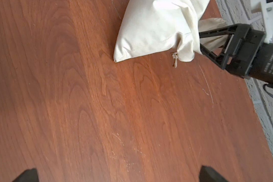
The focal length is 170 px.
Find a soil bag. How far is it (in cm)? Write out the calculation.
Location: (156, 26)
Edge pixels: (125, 12), (198, 26)
Span in pixels = √((198 − 125)² + (26 − 12)²) = 74 px
Real span ≈ 12.4 cm
Distance from the camera = focal length × real span / span in pixels = 170 × 12.4 / 74 = 28.5 cm
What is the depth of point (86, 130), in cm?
25.1
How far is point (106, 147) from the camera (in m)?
0.260
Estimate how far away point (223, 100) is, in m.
0.481
